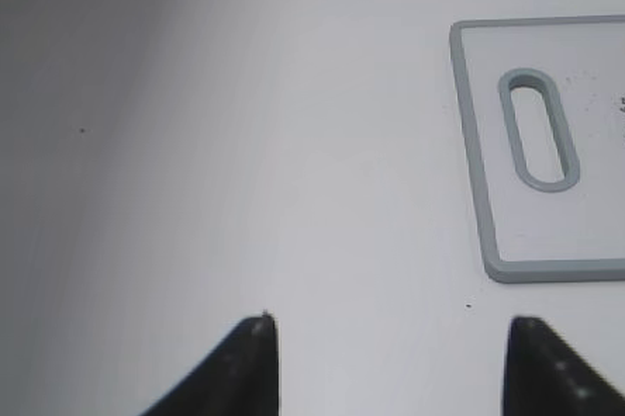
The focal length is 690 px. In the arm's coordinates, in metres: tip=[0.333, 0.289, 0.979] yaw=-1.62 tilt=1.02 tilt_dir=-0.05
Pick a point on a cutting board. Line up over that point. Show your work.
Cutting board: pixel (601, 269)
Going straight down, the gripper lands: below the image
Offset right in the image ≈ 0.124 m
Offset up in the image ≈ 0.155 m
Image right, in the arm's axes = (cos(yaw), sin(yaw)) = (cos(-1.62), sin(-1.62)) = (-0.049, -0.999)
Image up, in the arm's axes = (-sin(yaw), cos(yaw)) = (0.999, -0.049)
Move = offset right × image right + offset up × image up = 0.124 × (-0.049, -0.999) + 0.155 × (0.999, -0.049) = (0.149, -0.131) m
New position = tip + move = (0.333, 0.289) + (0.149, -0.131) = (0.482, 0.158) m
Length of the move = √(0.149² + (-0.131)²) = 0.198 m
Lined up to begin with (within 0.02 m)? 0.198 ≥ 0.02, so no
